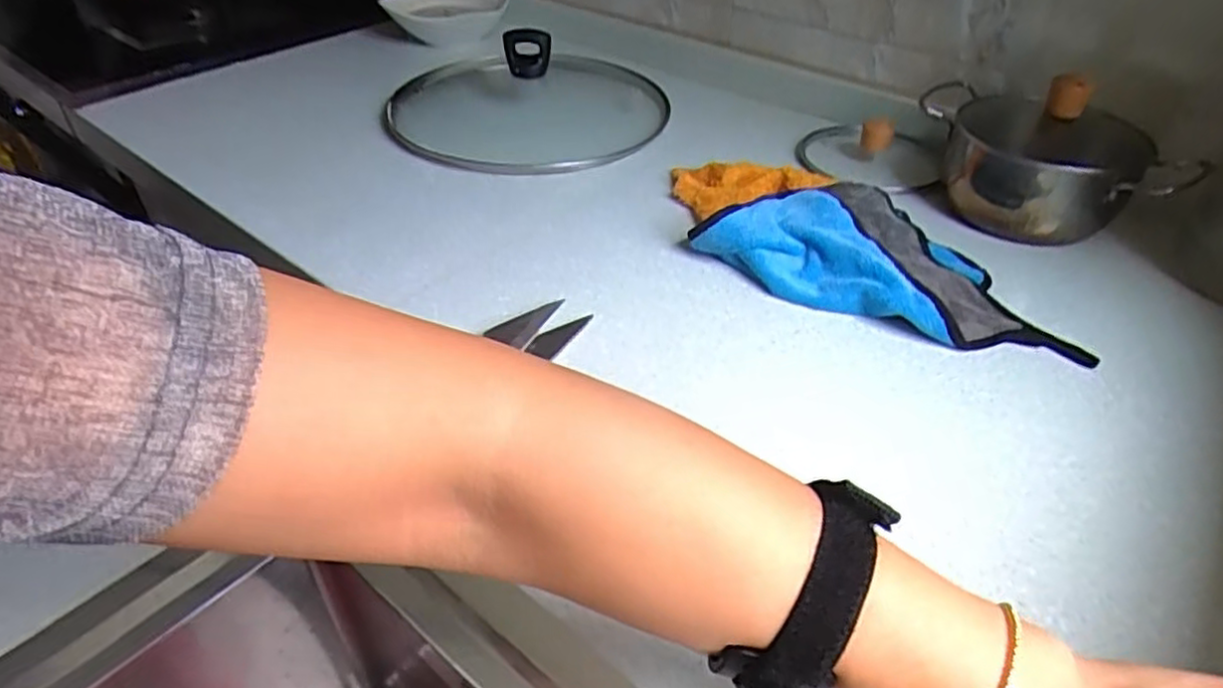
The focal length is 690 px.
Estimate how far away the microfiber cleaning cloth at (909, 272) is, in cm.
59.8
